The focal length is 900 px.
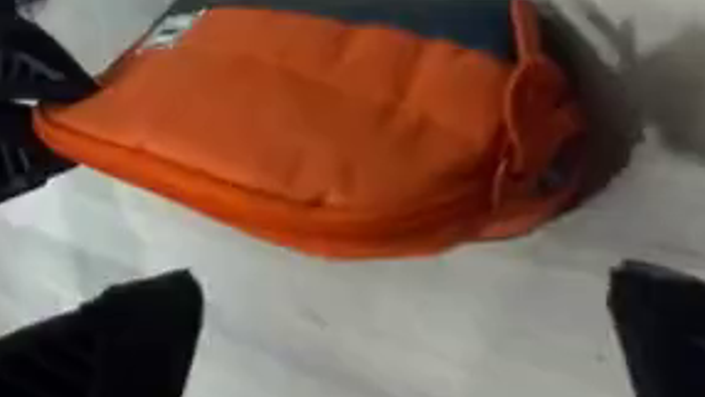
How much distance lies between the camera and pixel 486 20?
27.1 centimetres

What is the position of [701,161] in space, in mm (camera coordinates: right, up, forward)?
(101, 11, 256)

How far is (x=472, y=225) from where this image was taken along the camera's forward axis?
0.820 feet

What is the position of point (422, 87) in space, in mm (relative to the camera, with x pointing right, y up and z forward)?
(21, 32, 264)

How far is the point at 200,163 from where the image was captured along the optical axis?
279 mm

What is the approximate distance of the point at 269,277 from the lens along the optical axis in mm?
462

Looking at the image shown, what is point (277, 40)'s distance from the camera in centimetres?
30.6

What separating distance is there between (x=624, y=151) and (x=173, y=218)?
1.012ft

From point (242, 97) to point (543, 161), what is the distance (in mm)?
99

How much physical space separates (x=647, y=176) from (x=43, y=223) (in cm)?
52.2

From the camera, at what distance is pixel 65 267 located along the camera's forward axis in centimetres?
68.3

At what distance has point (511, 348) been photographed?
1.131ft

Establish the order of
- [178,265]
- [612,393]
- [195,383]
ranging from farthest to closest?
[195,383] → [178,265] → [612,393]

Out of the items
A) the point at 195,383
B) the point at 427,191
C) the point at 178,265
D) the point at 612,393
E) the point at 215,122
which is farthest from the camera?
the point at 195,383

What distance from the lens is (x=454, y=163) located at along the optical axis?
0.25 meters

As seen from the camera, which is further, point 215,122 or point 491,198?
point 215,122

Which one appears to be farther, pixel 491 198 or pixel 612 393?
pixel 612 393

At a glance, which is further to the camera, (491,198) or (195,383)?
(195,383)

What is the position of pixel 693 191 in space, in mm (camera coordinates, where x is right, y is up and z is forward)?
(101, 2, 261)

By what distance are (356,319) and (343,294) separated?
0.01 m

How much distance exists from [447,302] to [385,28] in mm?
125

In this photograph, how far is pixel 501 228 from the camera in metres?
0.27

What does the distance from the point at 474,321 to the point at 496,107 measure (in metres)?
0.13
